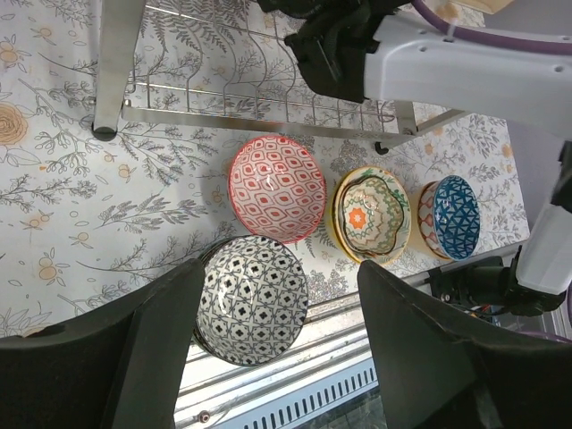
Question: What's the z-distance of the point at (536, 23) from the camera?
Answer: around 71.1 centimeters

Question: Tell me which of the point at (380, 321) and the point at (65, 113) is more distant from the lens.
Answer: the point at (65, 113)

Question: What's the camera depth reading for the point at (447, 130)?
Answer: around 62.6 centimeters

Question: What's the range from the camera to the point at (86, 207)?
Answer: around 32.8 centimeters

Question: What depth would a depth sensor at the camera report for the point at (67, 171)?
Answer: around 32.5 centimeters

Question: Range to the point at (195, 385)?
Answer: around 35.5 centimeters

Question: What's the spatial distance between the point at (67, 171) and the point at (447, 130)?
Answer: around 59.2 centimeters

